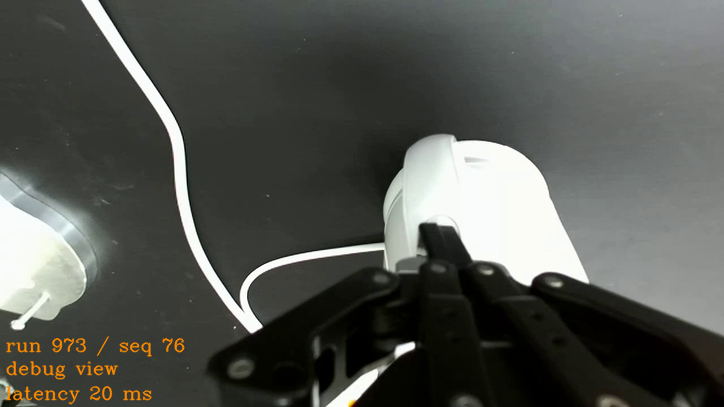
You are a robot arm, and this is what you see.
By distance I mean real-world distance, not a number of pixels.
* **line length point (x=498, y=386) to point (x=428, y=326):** 18 mm
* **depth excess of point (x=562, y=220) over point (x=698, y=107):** 64 mm
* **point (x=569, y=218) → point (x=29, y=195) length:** 495 mm
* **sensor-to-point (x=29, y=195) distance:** 394 mm
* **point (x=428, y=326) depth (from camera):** 93 mm
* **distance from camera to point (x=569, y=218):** 356 mm
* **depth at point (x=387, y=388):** 84 mm
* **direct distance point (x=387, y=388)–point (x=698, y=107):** 331 mm
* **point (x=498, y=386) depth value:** 84 mm
